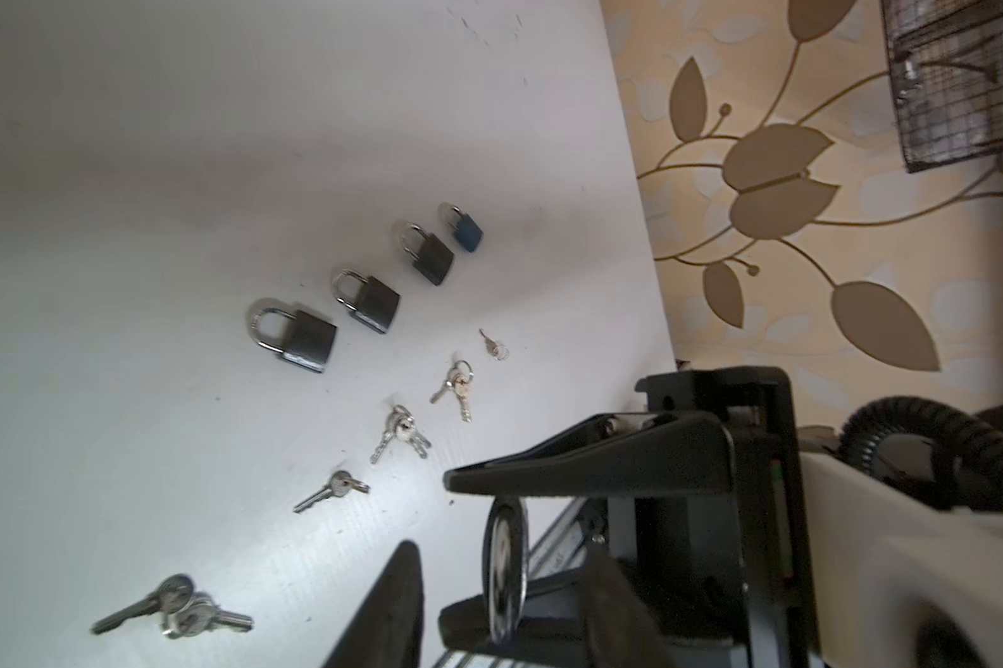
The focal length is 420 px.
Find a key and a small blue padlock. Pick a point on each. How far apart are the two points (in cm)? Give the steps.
Key: pixel (169, 598), depth ~ 22.2 cm
Small blue padlock: pixel (455, 218), depth ~ 39.0 cm
Difference in the image plane ~ 26.2 cm
Depth difference = 39.0 - 22.2 = 16.8 cm
Total distance = sqrt(difference in the image plane**2 + depth difference**2) = sqrt(26.2**2 + 16.8**2) = 31.1 cm
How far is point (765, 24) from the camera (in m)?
0.579
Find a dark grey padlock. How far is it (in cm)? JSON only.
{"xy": [435, 257], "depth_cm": 35.7}
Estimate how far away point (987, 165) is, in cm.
48.7
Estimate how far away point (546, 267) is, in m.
0.483
